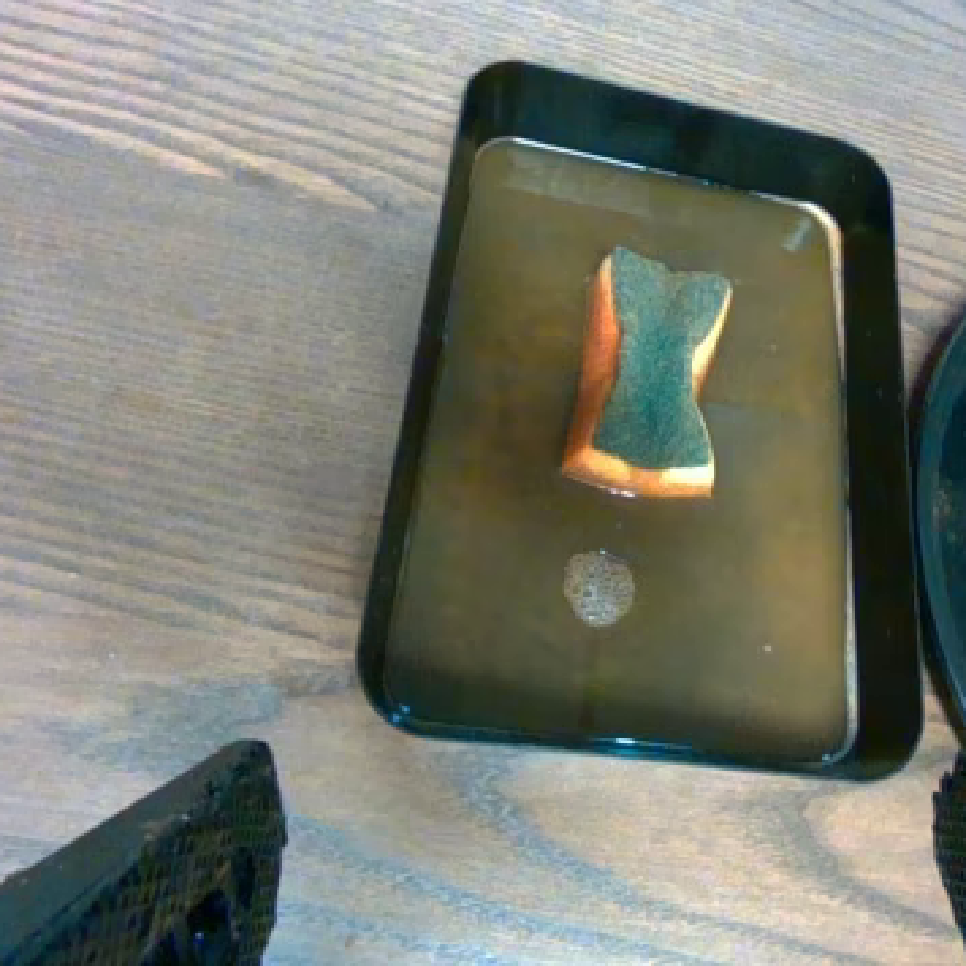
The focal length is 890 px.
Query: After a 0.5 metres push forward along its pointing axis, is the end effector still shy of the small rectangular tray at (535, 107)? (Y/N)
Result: N
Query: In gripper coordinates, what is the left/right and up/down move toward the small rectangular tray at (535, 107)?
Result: left 0.033 metres, up 0.050 metres
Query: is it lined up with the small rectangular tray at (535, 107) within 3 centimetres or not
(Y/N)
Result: N
